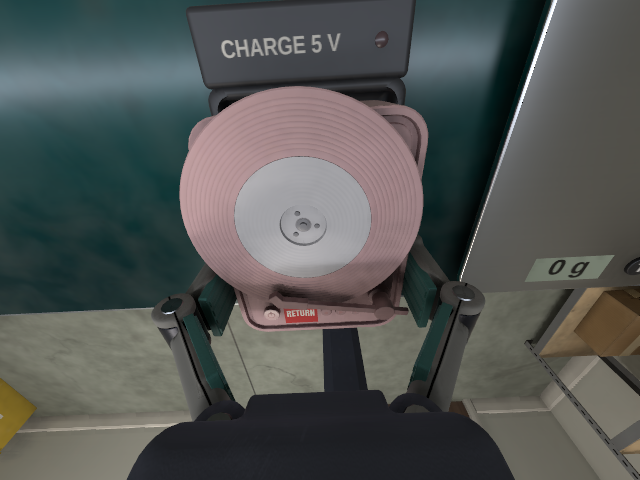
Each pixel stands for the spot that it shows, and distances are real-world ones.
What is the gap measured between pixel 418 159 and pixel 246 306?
0.108 metres

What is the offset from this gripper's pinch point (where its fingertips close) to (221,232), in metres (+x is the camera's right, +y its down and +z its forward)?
(-0.037, -0.013, -0.041)

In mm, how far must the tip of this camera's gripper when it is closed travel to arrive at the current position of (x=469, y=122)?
129

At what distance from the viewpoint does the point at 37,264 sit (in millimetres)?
208

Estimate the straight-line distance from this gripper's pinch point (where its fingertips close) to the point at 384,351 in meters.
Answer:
1.637

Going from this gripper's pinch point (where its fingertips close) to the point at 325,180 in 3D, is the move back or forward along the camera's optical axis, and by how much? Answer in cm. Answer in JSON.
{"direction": "back", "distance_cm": 5.2}

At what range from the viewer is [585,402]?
1563mm

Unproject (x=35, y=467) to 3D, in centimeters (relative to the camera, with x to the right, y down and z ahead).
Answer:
(-198.1, 158.4, 169.0)

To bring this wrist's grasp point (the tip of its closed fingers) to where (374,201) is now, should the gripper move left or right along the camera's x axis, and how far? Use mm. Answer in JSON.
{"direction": "right", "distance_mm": 21}

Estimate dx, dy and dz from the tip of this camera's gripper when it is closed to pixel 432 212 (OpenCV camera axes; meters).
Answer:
(0.088, -0.032, 0.051)

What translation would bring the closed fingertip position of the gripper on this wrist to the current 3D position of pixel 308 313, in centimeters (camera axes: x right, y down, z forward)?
(-0.5, 2.9, -0.4)

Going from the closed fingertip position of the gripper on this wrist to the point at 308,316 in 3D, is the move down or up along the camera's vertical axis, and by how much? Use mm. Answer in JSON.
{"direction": "down", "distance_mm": 31}

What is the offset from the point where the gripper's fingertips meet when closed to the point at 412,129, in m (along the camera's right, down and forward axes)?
(0.034, -0.049, -0.051)

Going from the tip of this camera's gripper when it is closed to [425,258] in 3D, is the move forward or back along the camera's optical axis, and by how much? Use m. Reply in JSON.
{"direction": "back", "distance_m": 0.025}

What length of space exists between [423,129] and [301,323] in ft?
0.368

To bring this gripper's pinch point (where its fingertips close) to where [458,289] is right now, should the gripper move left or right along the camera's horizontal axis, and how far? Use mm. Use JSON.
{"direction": "right", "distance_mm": 54}

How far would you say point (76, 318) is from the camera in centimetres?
134.7

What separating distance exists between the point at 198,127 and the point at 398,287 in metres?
0.109

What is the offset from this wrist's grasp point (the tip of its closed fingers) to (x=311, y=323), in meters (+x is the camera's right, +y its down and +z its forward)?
(-0.004, 0.037, 0.003)

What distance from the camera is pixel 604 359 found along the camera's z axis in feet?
4.660
